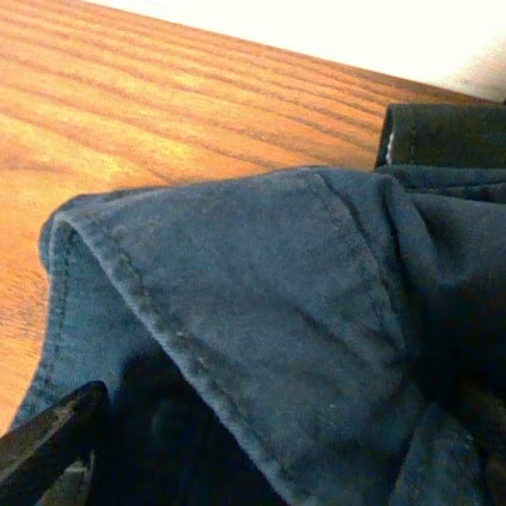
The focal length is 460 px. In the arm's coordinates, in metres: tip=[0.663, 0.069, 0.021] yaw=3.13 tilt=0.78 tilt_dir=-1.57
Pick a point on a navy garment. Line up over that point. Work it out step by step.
Navy garment: pixel (298, 323)
Where the gripper would land: (278, 418)
Gap right in the picture ~ 0.004 m
Gap up in the picture ~ 0.016 m
Picture right, in the arm's axes = (cos(yaw), sin(yaw)) = (cos(3.13), sin(3.13)) = (-1.000, 0.012)
Picture up, in the arm's axes = (-sin(yaw), cos(yaw)) = (-0.012, -1.000)
Move = gap right * picture right + gap up * picture up = 0.004 * (-1.000, 0.012) + 0.016 * (-0.012, -1.000) = (-0.004, -0.016) m
Target = tip + move = (0.663, 0.069) + (-0.004, -0.016) = (0.659, 0.053) m
Distance to move = sqrt((-0.004)**2 + (-0.016)**2) = 0.016 m
Lined up to begin with (within 0.02 m)? 0.016 < 0.02, so yes
